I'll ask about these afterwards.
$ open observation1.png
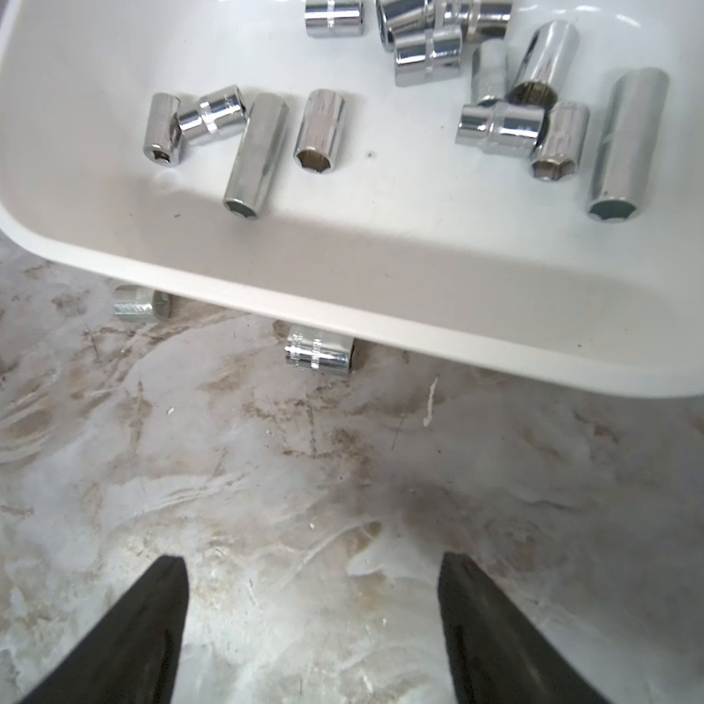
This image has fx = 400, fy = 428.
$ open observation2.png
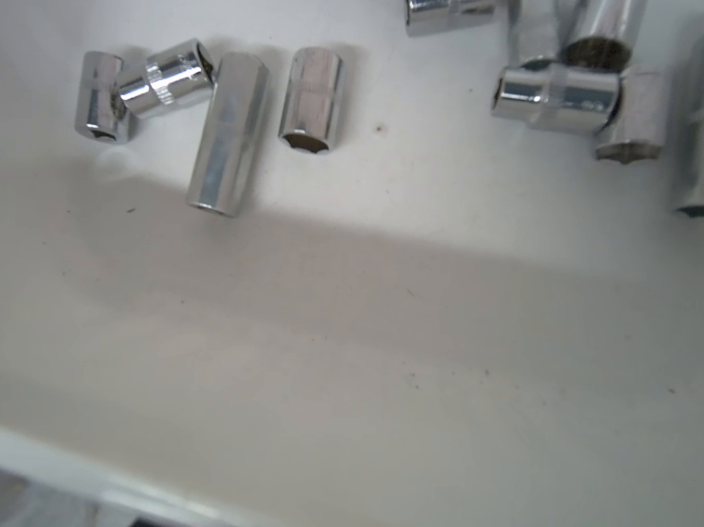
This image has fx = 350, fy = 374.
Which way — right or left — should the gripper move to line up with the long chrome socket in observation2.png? Left.
